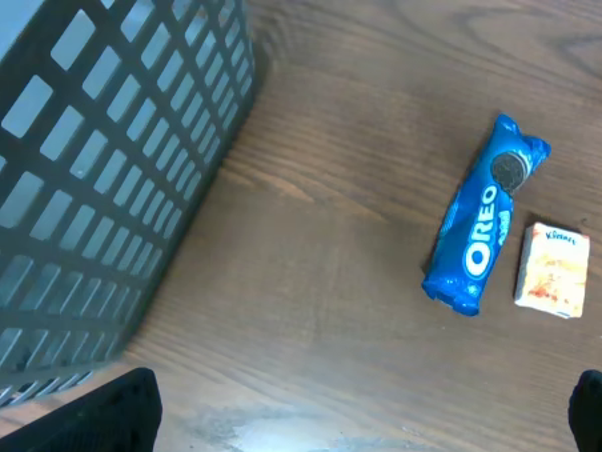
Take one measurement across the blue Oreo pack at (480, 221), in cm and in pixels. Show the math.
Real span ≈ 17.7 cm
Endpoints: (444, 302), (520, 134)
Apparent span = √((520 − 444)² + (302 − 134)²) = 184 px
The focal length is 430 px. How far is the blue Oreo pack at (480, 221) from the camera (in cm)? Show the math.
Distance from the camera = focal length × real span ÷ apparent span = 430 × 17.7 ÷ 184 = 41.4 cm
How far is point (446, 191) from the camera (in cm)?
42.7
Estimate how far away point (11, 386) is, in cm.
24.0
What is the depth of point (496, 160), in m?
0.401
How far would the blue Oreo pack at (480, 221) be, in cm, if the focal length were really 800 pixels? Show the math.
Distance from the camera = focal length × real span ÷ apparent span = 800 × 17.7 ÷ 184 = 77.0 cm
